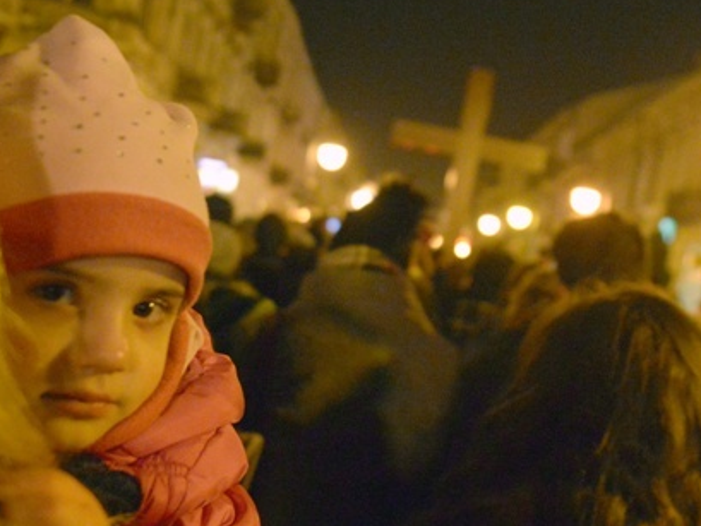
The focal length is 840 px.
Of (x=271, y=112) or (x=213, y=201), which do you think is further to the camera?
(x=271, y=112)

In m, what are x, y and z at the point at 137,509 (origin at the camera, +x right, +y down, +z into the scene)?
(-0.26, 0.30, 1.01)

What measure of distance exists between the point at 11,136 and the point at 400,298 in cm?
239

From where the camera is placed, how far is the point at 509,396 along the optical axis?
217 centimetres

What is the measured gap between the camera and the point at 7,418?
0.71 meters

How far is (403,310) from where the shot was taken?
323 centimetres

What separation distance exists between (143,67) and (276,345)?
58.2 ft

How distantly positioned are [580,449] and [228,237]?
9.28ft

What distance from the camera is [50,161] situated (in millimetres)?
1019

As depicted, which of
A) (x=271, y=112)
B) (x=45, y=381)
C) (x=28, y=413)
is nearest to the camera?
(x=28, y=413)

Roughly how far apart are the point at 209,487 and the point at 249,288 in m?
3.19

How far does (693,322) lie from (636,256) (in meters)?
2.33

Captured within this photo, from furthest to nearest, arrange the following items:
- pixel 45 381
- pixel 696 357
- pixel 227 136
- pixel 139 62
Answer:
pixel 227 136
pixel 139 62
pixel 696 357
pixel 45 381

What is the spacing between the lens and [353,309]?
3135mm

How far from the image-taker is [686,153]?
1594 inches

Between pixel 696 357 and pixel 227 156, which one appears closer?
pixel 696 357

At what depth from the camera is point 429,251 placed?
844 centimetres

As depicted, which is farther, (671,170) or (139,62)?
(671,170)

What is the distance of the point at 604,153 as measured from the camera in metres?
56.0

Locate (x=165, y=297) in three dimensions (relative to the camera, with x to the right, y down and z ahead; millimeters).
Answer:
(-264, 49, 1179)

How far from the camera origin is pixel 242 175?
34.8m

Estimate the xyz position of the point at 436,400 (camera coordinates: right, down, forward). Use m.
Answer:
(0.31, 0.50, 3.11)

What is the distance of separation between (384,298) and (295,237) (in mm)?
4694
